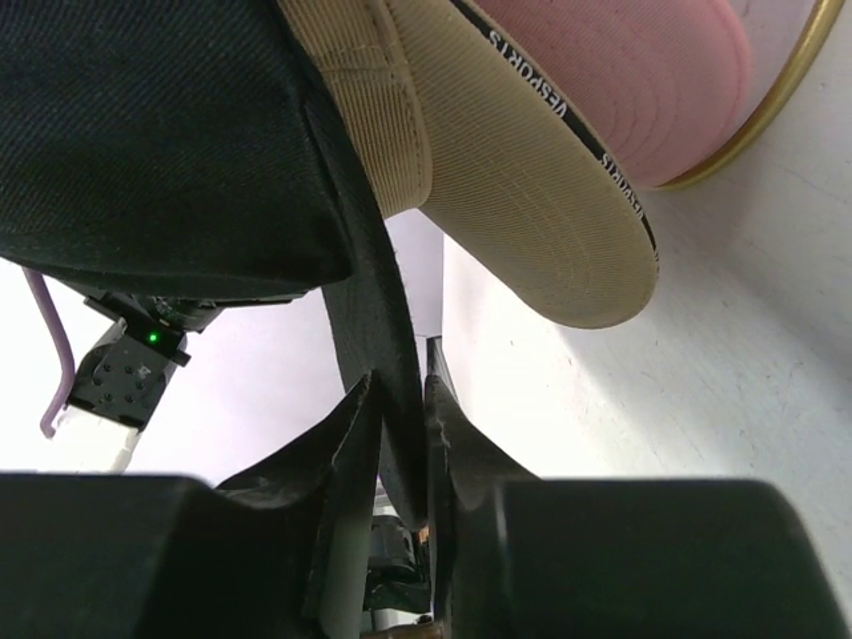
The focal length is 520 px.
Which direction should a lid resting on the pink cap seen at <655, 72> be shifted in the image to cover the tan hat seen at <466, 136> instead, left or right?
Answer: left
In image pixels, stepping by dx = x of the tan hat seen at <466, 136> minus x of the pink cap seen at <655, 72> moves you which way, right or left?
Answer: left
